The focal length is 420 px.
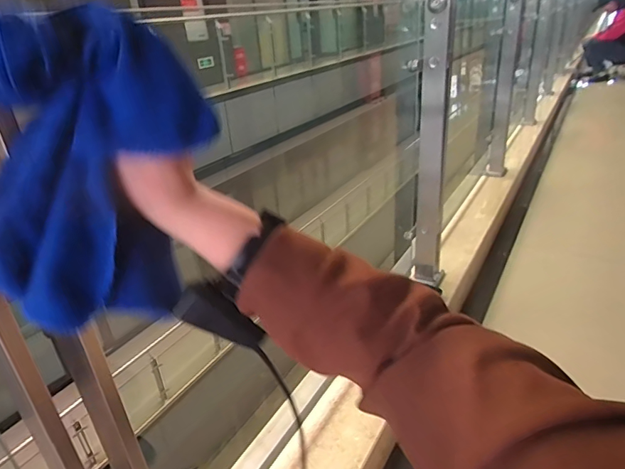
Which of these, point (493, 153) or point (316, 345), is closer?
point (316, 345)

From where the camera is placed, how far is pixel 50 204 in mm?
267

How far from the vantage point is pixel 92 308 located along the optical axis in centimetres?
26.9

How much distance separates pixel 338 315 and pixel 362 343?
0.025 m

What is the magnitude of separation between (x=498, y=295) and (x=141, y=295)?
173.6cm

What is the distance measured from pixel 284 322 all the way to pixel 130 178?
0.146 metres

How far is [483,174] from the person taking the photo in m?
2.101

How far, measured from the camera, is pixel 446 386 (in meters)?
0.272

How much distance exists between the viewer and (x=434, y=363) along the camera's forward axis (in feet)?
0.924

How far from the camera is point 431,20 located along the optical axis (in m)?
1.038

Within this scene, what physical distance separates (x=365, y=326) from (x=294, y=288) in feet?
0.180

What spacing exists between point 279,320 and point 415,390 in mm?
101

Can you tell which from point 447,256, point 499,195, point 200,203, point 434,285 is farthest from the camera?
point 499,195

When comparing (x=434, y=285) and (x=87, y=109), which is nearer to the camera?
(x=87, y=109)

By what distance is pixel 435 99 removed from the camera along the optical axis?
1128mm

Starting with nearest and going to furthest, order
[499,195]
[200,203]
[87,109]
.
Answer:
[87,109] → [200,203] → [499,195]

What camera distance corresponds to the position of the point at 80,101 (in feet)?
0.863

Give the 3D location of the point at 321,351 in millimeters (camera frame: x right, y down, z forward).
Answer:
(5, 85, 310)

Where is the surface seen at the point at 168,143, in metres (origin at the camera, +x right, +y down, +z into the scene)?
(-0.094, -0.059, 0.266)

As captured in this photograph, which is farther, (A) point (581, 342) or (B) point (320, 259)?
(A) point (581, 342)

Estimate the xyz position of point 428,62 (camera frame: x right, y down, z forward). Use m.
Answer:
(0.285, -0.429, 1.078)

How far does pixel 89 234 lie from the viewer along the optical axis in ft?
0.897

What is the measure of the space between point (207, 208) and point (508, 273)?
5.424 feet
